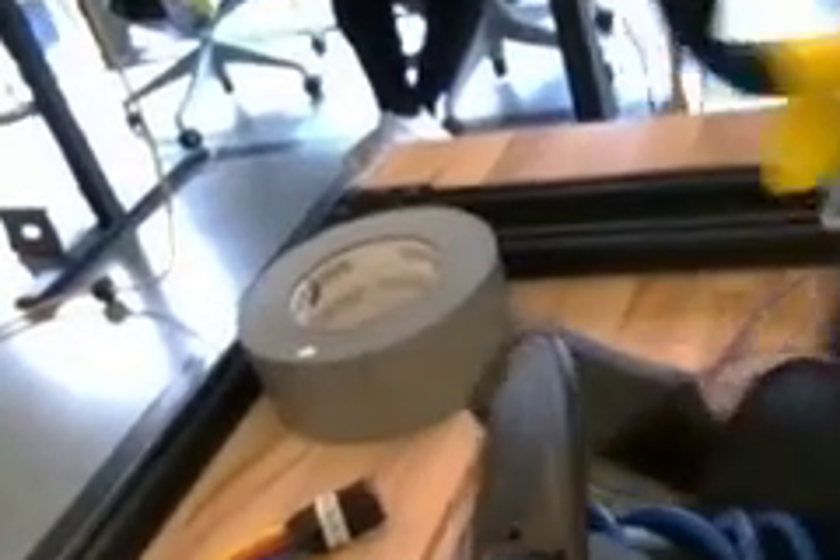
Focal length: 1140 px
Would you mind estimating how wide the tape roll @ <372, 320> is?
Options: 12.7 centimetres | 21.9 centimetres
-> 12.7 centimetres
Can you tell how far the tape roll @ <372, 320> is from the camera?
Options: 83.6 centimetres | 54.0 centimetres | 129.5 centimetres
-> 54.0 centimetres
